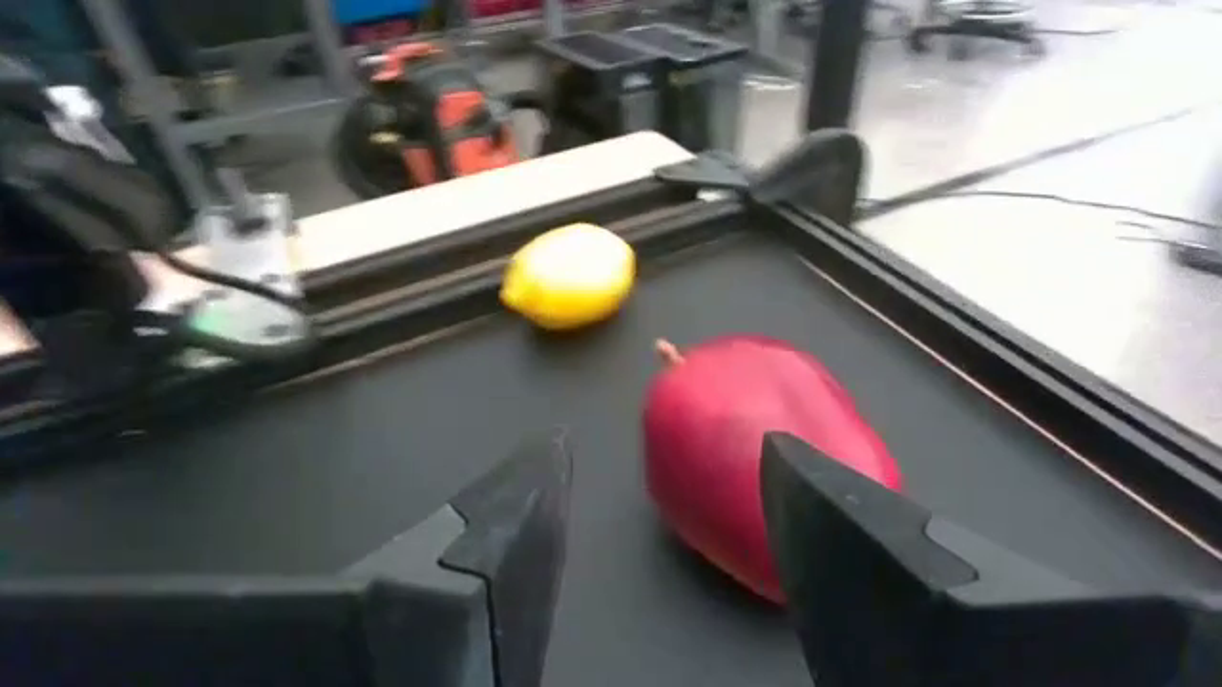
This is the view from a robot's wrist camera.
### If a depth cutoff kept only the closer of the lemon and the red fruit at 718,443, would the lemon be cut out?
yes

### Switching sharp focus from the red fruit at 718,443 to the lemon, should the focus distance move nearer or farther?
farther

